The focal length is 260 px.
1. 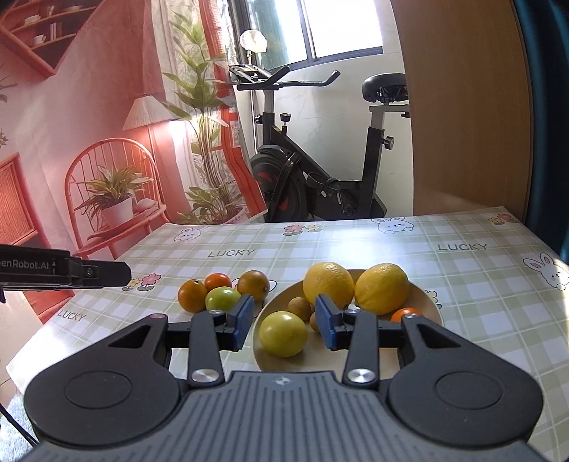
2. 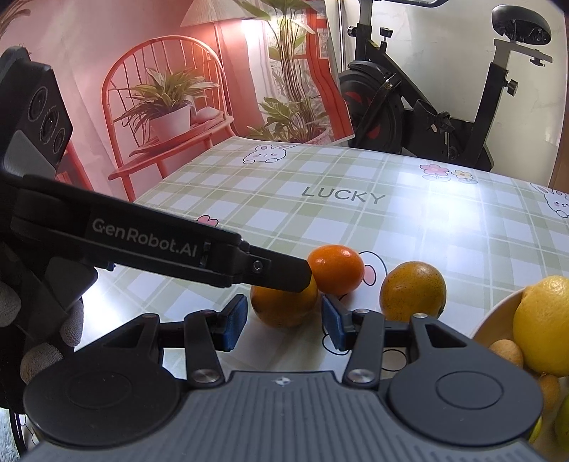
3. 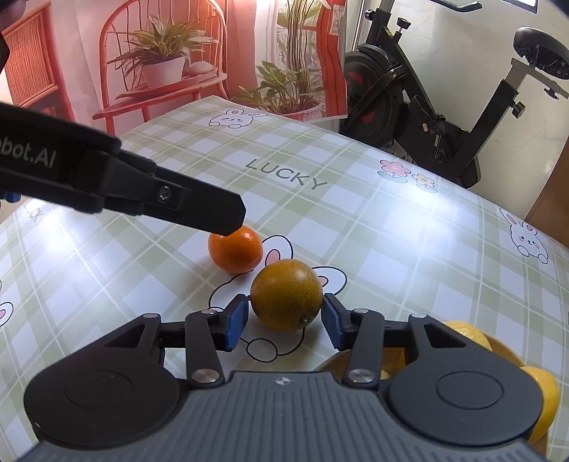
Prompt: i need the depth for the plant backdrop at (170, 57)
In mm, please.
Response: 615

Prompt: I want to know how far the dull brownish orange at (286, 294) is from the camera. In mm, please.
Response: 123

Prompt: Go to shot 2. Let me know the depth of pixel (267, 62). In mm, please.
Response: 817

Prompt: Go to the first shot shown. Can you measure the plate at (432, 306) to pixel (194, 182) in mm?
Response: 1123

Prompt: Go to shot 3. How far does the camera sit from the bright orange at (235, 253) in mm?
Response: 173

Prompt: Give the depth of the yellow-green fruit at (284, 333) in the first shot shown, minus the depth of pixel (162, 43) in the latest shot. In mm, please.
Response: -330

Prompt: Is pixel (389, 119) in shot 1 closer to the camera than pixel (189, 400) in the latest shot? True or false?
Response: false

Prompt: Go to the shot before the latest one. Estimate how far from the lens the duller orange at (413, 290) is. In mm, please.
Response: 134

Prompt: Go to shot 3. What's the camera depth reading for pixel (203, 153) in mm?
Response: 312

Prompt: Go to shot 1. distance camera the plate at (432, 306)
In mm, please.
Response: 240

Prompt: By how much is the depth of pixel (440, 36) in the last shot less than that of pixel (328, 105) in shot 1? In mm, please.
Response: 536

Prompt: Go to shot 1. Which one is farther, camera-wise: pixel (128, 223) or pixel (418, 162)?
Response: pixel (128, 223)

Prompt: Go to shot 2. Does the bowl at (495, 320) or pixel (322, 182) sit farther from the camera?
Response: pixel (322, 182)

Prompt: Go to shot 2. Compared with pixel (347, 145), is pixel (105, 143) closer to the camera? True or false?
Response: true

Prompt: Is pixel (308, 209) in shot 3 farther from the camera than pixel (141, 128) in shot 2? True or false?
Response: false

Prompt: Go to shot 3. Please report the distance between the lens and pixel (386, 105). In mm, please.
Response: 904

